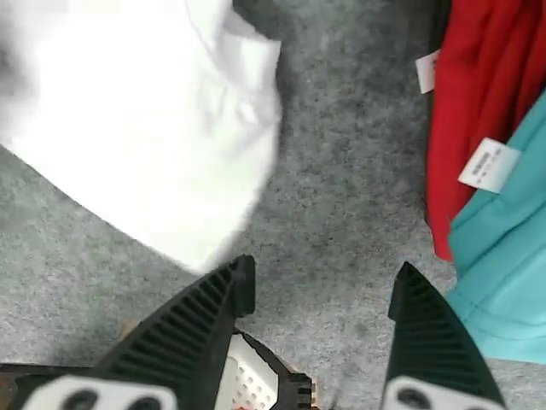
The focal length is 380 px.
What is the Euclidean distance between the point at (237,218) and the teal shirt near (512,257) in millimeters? 130mm
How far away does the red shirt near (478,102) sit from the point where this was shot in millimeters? 128mm
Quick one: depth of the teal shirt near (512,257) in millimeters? 118mm
